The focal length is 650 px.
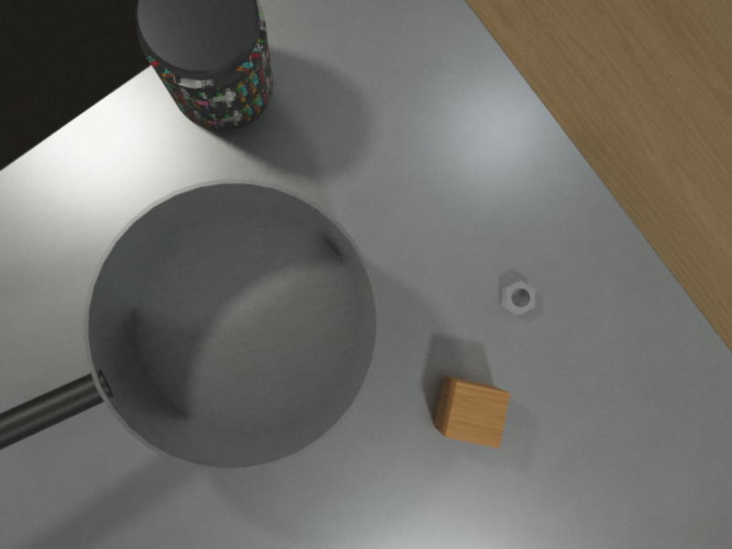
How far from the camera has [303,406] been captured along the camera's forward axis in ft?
1.822

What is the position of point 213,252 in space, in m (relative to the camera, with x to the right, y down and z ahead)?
(-0.130, -0.019, 0.554)

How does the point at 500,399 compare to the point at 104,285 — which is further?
the point at 500,399

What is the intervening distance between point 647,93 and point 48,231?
4.696 ft

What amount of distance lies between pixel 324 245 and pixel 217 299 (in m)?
0.102

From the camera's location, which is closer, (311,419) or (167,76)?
(167,76)

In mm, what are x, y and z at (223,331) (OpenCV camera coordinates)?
(-121, 48, 552)

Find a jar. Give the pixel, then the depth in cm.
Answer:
(209,58), 42.9 cm

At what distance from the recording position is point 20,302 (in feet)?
1.775

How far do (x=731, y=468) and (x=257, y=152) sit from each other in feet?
1.684

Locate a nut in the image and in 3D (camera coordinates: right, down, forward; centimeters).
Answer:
(528, 296), at (14.3, 2.0, 57.3)

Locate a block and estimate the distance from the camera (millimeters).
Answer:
[471,412], 527 millimeters

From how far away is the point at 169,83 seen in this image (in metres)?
0.457

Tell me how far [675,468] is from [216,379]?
41.7 cm

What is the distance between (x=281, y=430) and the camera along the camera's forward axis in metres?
0.534

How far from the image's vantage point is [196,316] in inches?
21.67

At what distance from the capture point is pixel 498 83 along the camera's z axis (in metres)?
0.590

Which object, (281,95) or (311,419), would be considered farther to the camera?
(281,95)

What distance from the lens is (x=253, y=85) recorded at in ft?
1.595

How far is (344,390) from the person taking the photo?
51.1 centimetres
